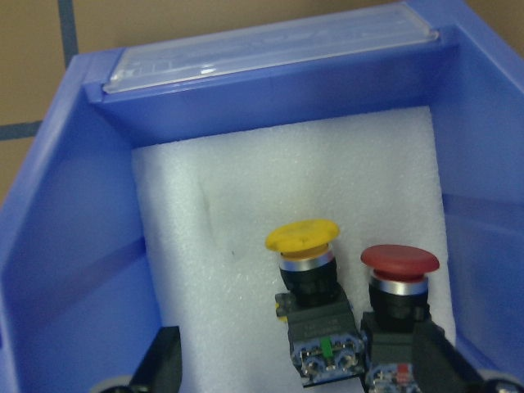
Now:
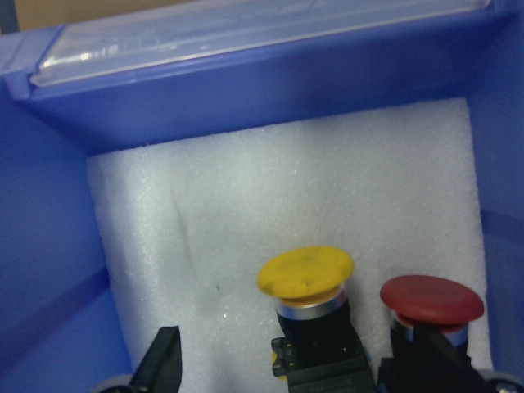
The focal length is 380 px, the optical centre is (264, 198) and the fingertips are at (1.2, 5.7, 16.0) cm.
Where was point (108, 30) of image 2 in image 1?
[158, 52]
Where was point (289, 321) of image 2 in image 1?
[289, 272]
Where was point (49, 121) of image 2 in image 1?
[110, 120]
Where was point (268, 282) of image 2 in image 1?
[274, 242]
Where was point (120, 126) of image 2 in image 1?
[164, 125]
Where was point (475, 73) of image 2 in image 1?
[434, 87]
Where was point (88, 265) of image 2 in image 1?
[129, 235]
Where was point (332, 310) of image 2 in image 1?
[322, 264]
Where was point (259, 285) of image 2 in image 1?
[267, 244]
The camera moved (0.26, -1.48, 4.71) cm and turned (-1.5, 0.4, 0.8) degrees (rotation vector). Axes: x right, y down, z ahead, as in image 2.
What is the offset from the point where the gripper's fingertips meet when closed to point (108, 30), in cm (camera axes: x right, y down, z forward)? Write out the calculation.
Same point in image 1: (158, 52)
Lens distortion: small
Without the rotation = (158, 52) rotated by (1.5, -0.4, -0.8) degrees = (152, 42)
Shift in x = 152 - 108 = 44 px
Pixels from centre = 152 - 264 = -112 px
Depth = (focal length * move right - pixels from centre * move ahead) / shift = (380 * 0.26 - (-112) * 4.71) / 44 = (98.8 - (-527.52)) / 44 = 626.32 / 44 = 14.2 cm
Right of the camera = (x - centre x) * depth / focal length = (108 - 264) * 14.2 / 380 = -5.8 cm
Down from the camera = (y - centre y) * depth / focal length = (30 - 198) * 14.2 / 380 = -6.3 cm
From the fingertips = (right, down, depth) - fingertips = (-5.8, -6.3, 14.2) - (1.2, 5.7, 16.0) = (-7.0, -12.0, -1.8) cm
Would the fingertips close on that exact spot? no
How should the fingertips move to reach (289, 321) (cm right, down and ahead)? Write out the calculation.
Same point in image 1: (289, 272)
Lens distortion: small
Without the rotation = (289, 272) rotated by (1.5, -0.4, -0.8) degrees = (287, 261)
Shift in y = 261 - 321 = -60 px
Pixels from centre = 261 - 198 = 63 px
Depth = (focal length * move down - pixels from centre * move ahead) / shift = (380 * (-1.48) - 63 * 4.71) / (-60) = (-562.4 - 296.73) / (-60) = -859.13 / (-60) = 14.3 cm
Right of the camera = (x - centre x) * depth / focal length = (289 - 264) * 14.3 / 380 = 0.9 cm
Down from the camera = (y - centre y) * depth / focal length = (321 - 198) * 14.3 / 380 = 4.6 cm
From the fingertips = (right, down, depth) - fingertips = (0.9, 4.6, 14.3) - (1.2, 5.7, 16.0) = (-0.3, -1.1, -1.7) cm
Would the fingertips close on that exact spot? maybe
